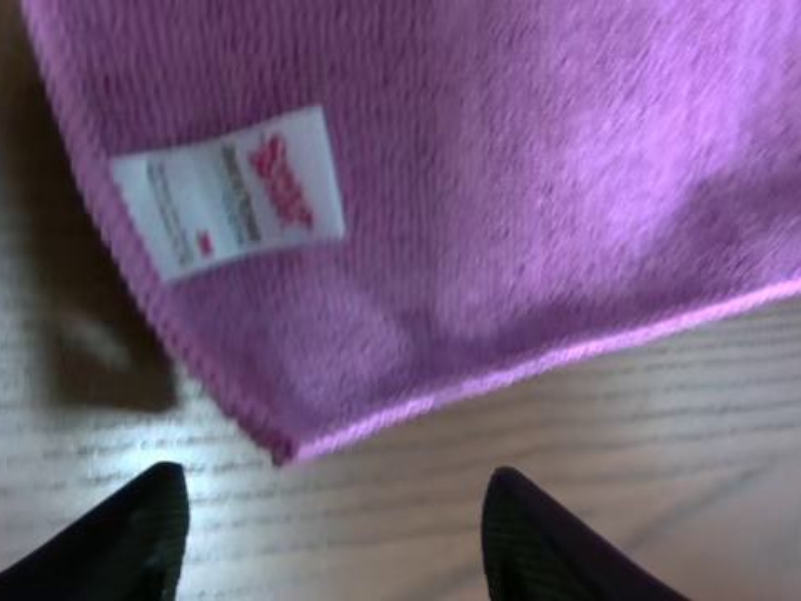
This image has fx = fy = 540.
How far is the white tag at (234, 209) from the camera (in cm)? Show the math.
Actual size ≈ 2.1 cm
Edge pixels: (217, 139), (246, 256)
Size in the image = √((246 - 217)² + (256 - 139)²) = 121 px
Depth = focal length · actual size / size in the image = 540 · 2.1 / 121 = 9.4 cm
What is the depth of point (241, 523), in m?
0.12
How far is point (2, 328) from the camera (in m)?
0.09
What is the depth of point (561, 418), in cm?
14.2
